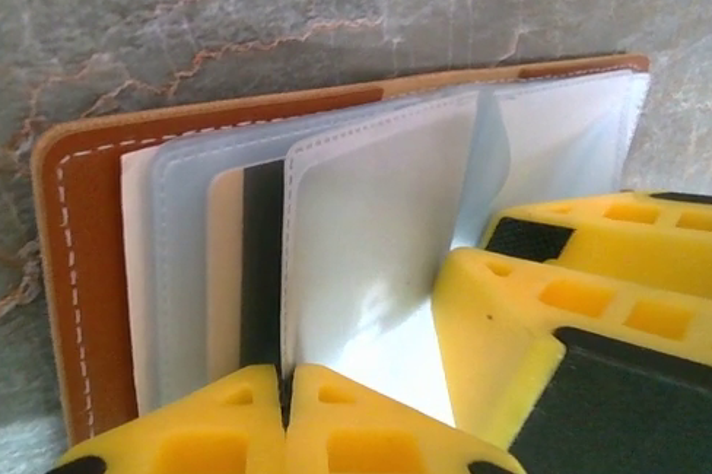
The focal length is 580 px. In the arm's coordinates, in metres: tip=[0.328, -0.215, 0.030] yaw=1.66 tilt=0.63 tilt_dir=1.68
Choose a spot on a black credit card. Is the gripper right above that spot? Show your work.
Black credit card: at (263, 255)
Going straight down, the gripper lands at: (227, 336)
Error right in the picture ~ -0.001 m
Error up in the picture ~ 0.025 m
Picture right, in the arm's axes = (cos(yaw), sin(yaw)) = (cos(1.66), sin(1.66)) = (-0.089, 0.996)
Picture up, in the arm's axes = (-sin(yaw), cos(yaw)) = (-0.996, -0.089)
Move = error right * picture right + error up * picture up = -0.001 * (-0.089, 0.996) + 0.025 * (-0.996, -0.089) = (-0.025, -0.003) m
Goal = tip + move = (0.328, -0.215) + (-0.025, -0.003) = (0.303, -0.218) m
Distance to move = sqrt((-0.025)**2 + (-0.003)**2) = 0.025 m
Lined up (within 0.02 m)? 0.025 >= 0.02, so no
